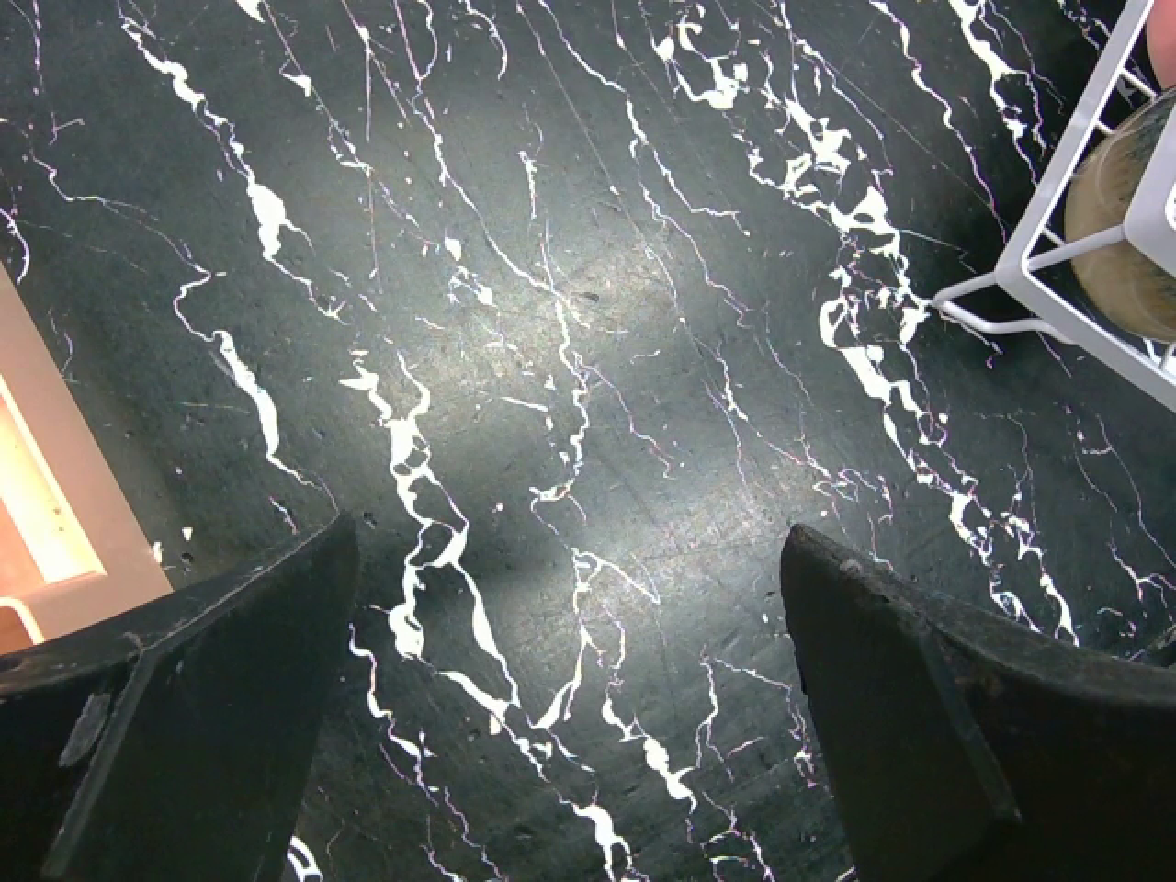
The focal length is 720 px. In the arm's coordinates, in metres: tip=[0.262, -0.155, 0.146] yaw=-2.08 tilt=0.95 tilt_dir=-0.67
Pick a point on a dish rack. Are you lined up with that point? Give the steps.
Dish rack: at (1145, 362)
Going straight down, the gripper lands at: (495, 516)
Gap right in the picture ≈ 0.240 m
Gap up in the picture ≈ 0.060 m
Picture right, in the arm's axes = (cos(yaw), sin(yaw)) = (cos(-2.08), sin(-2.08)) = (-0.487, -0.873)
Picture up, in the arm's axes = (-sin(yaw), cos(yaw)) = (0.873, -0.487)
Move = gap right · picture right + gap up · picture up = 0.240 · (-0.487, -0.873) + 0.060 · (0.873, -0.487) = (-0.065, -0.239) m
Target = tip + move = (0.262, -0.155) + (-0.065, -0.239) = (0.197, -0.394) m
Distance to move = √((-0.065)² + (-0.239)²) = 0.248 m
Lined up (within 0.02 m)? 0.248 ≥ 0.02, so no
